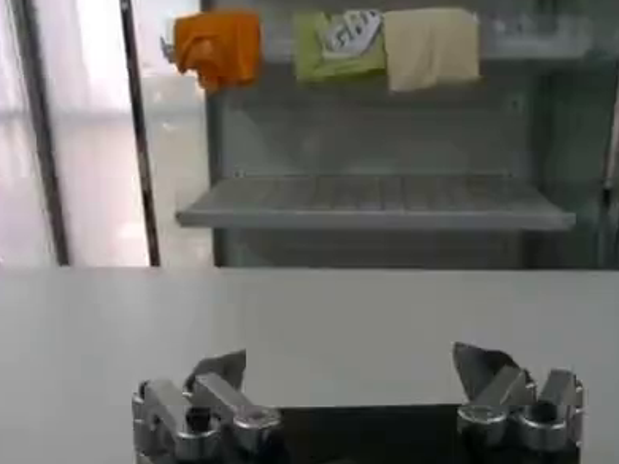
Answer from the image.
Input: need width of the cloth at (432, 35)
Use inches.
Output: I'd say 7.2 in.
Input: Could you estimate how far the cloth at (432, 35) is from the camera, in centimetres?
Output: About 106.3 cm.
